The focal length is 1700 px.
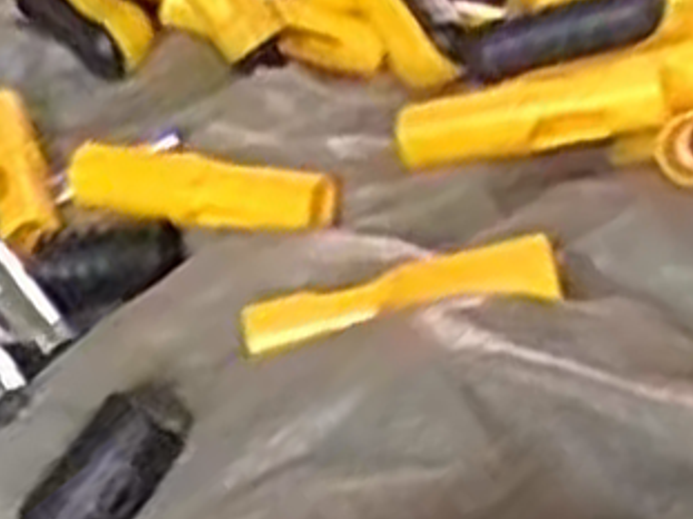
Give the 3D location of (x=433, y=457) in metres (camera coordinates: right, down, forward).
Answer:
(0.028, 0.064, 0.556)

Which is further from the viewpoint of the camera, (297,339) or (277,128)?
(277,128)

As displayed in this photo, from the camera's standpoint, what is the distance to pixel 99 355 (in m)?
0.672

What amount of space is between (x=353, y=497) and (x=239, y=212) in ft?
0.729

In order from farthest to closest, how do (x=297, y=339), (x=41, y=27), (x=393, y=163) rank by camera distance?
1. (x=41, y=27)
2. (x=393, y=163)
3. (x=297, y=339)

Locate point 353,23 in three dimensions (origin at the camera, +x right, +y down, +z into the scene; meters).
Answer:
(0.003, -0.120, 0.882)

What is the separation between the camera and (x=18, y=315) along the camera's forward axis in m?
0.720

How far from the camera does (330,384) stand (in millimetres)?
590

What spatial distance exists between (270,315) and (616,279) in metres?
0.150

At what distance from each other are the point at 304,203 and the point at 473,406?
0.585 ft

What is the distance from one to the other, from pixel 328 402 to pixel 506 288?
9.7 centimetres

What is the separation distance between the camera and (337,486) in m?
0.542

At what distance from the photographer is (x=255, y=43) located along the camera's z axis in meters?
0.863

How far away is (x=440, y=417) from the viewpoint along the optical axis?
1.859 ft

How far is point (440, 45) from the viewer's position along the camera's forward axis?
849mm

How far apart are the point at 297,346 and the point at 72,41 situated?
350 millimetres

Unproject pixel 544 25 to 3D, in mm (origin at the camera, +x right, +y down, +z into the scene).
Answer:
(90, -107, 808)

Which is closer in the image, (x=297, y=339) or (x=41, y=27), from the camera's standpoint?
(x=297, y=339)

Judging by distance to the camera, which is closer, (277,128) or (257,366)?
(257,366)

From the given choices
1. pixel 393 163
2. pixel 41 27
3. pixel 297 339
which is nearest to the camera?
pixel 297 339

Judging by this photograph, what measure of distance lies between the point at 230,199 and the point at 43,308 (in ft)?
0.305

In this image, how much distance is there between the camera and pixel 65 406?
662 millimetres

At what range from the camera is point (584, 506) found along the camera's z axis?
586 mm
